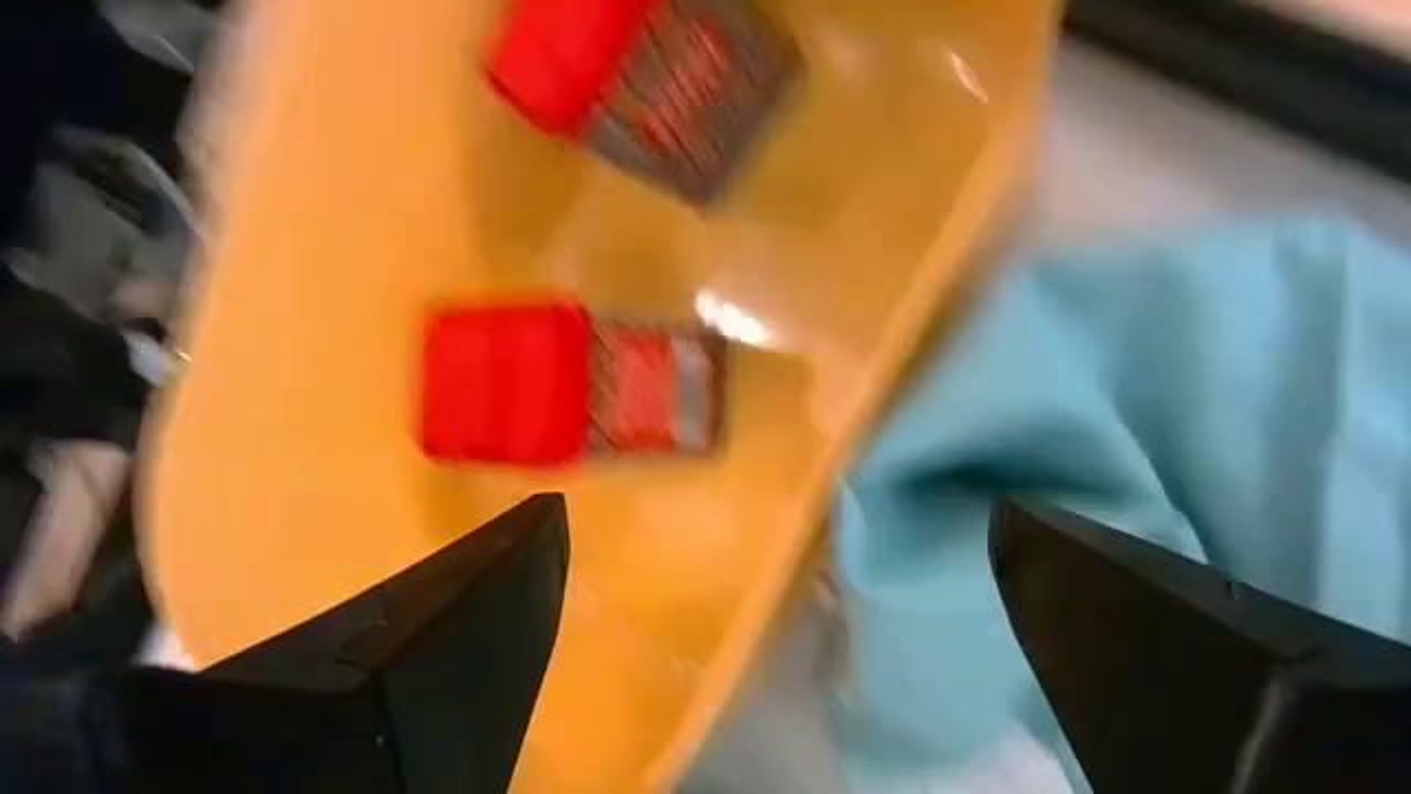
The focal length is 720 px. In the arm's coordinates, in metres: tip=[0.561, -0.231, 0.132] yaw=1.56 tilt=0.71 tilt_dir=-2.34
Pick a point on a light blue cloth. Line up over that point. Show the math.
Light blue cloth: pixel (1162, 389)
Going straight down, the gripper lands at: (897, 503)
Error right in the image: about 0.051 m
Error up in the image: about 0.025 m
Image right, in the arm's axes = (cos(yaw), sin(yaw)) = (cos(1.56), sin(1.56)) = (0.011, 1.000)
Image up, in the arm's axes = (-sin(yaw), cos(yaw)) = (-1.000, 0.011)
Move = error right * image right + error up * image up = 0.051 * (0.011, 1.000) + 0.025 * (-1.000, 0.011) = (-0.024, 0.051) m
Target = tip + move = (0.561, -0.231) + (-0.024, 0.051) = (0.537, -0.180) m
Distance to move = sqrt((-0.024)^2 + 0.051^2) = 0.056 m
Lined up to begin with (within 0.02 m)? 0.056 >= 0.02, so no
